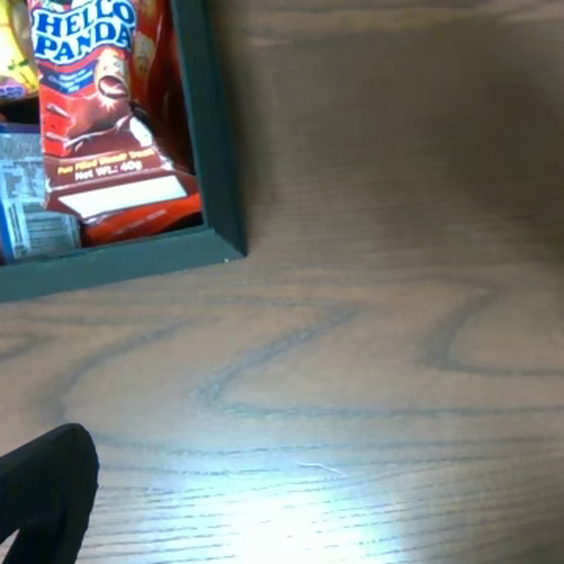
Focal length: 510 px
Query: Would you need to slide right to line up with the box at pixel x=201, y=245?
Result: No
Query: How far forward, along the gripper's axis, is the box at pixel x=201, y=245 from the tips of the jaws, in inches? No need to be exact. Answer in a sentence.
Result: The forward distance from the fingertips along the gripper's axis to the box at pixel x=201, y=245 is 7 in.
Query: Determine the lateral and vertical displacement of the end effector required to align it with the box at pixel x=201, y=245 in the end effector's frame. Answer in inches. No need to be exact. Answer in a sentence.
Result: The sideways and vertical offset from the gripper's axis to the box at pixel x=201, y=245 is 3 in to the left and 1 in down.
